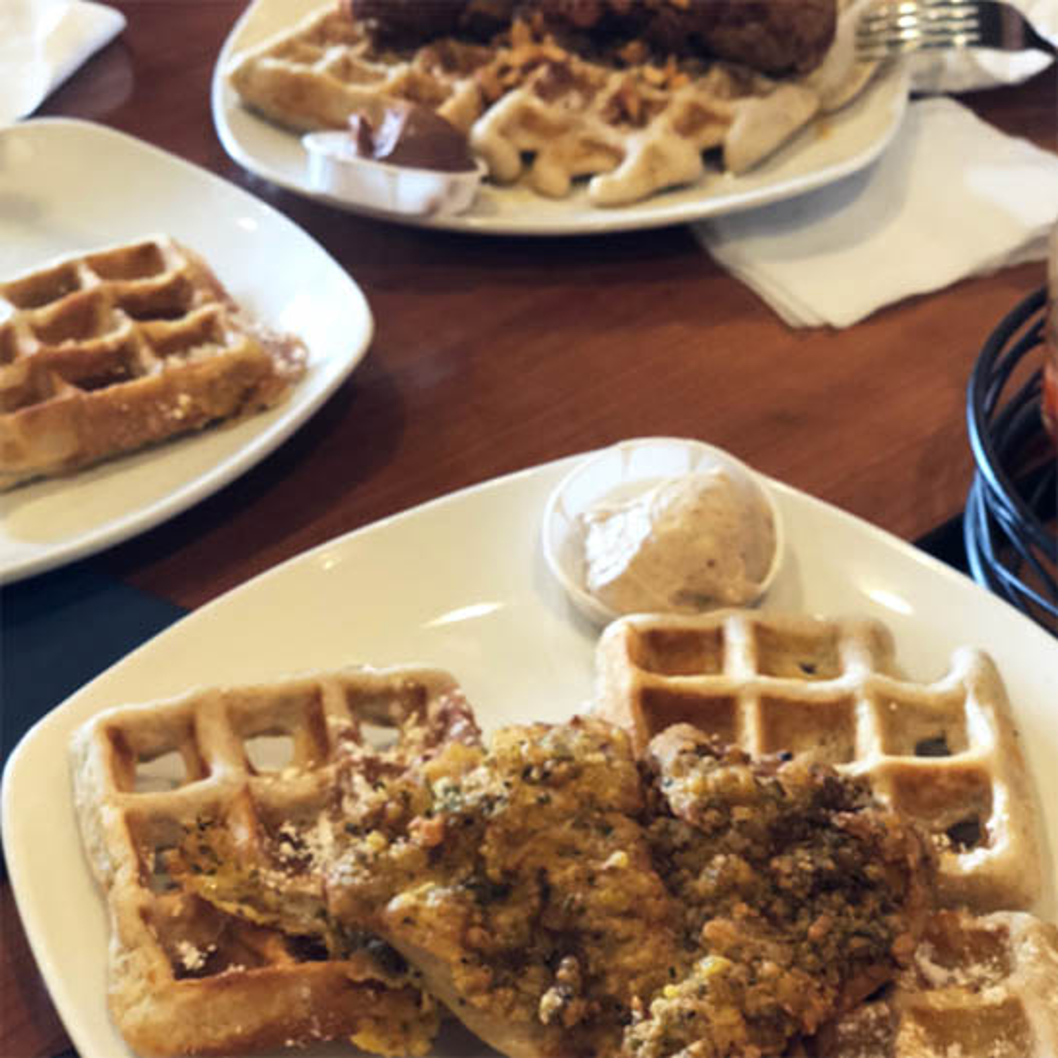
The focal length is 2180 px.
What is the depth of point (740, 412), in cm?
65.5
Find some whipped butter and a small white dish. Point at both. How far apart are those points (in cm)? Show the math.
Whipped butter: at (680, 544), depth ≈ 55.9 cm
Small white dish: at (626, 486), depth ≈ 59.5 cm
Difference across the image ≈ 2.0 cm
Depth difference = 59.5 − 55.9 = 3.6 cm
Total distance = √(difference across the image² + depth difference²) = √(2.0² + 3.6²) = 4.1 cm
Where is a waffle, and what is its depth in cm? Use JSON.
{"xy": [845, 727], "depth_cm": 53.6}
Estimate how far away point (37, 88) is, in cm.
77.3
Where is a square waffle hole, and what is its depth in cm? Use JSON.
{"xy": [946, 802], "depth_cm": 51.8}
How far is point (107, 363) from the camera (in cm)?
62.4
